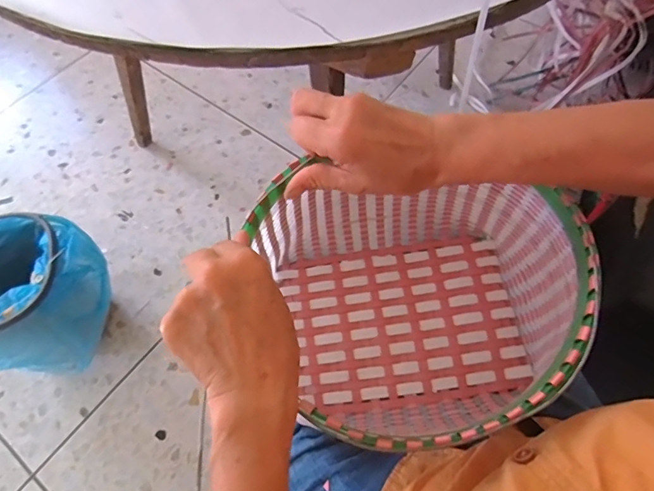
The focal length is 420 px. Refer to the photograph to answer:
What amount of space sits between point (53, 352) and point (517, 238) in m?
0.777

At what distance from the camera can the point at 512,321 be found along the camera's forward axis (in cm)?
47.5

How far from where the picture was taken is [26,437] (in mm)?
833

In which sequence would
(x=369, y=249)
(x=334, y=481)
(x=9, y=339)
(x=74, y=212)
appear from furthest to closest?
(x=74, y=212), (x=9, y=339), (x=369, y=249), (x=334, y=481)

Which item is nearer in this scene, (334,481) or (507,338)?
(334,481)

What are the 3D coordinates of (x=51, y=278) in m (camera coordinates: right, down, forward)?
(-0.457, 0.055, 0.704)

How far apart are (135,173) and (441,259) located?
2.970ft

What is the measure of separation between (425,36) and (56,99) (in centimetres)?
121.3

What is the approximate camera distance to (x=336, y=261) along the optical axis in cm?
52.9

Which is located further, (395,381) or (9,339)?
(9,339)

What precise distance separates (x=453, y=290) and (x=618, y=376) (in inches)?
15.22

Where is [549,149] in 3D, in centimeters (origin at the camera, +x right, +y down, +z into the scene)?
(14.8, -6.3, 28.0)

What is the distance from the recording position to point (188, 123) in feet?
3.895

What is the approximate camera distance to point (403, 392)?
46.2 cm

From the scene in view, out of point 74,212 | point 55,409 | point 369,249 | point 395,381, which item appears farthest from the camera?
point 74,212

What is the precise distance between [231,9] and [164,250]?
2.256ft

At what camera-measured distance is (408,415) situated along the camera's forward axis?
1.445ft

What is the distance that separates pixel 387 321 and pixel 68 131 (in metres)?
1.136

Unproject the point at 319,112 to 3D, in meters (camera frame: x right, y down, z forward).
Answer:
(-0.005, -0.096, 0.306)

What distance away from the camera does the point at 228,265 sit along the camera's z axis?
25.3 cm

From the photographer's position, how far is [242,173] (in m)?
1.106

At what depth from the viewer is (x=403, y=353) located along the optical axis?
1.554 feet

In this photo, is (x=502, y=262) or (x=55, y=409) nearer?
(x=502, y=262)
